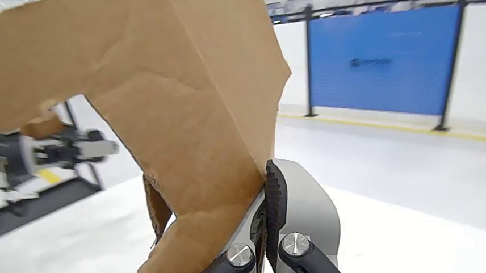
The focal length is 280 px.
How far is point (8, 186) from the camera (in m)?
0.350
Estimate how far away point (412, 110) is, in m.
2.594
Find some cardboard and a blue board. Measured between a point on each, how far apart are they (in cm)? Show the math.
Cardboard: at (179, 62), depth ~ 9.0 cm
Blue board: at (373, 62), depth ~ 261.5 cm
Offset across the image ~ 139.1 cm
Depth offset = 261.5 - 9.0 = 252.5 cm
Straight-line distance = sqrt(offset across the image**2 + depth offset**2) = sqrt(139.1**2 + 252.5**2) = 288.3 cm
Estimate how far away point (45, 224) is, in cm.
52.3
